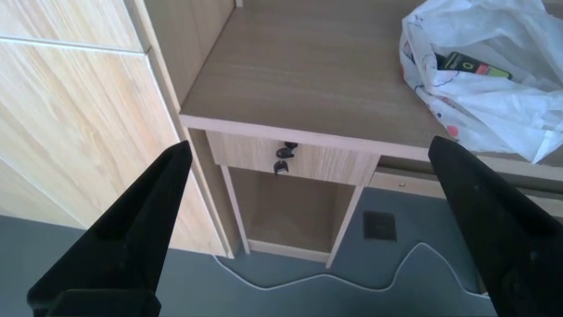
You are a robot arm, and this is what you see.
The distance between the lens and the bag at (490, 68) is 49 cm.
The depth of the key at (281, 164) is 52 cm.
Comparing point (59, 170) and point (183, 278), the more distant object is point (183, 278).
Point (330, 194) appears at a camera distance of 101 cm.
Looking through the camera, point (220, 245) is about 87 cm away.
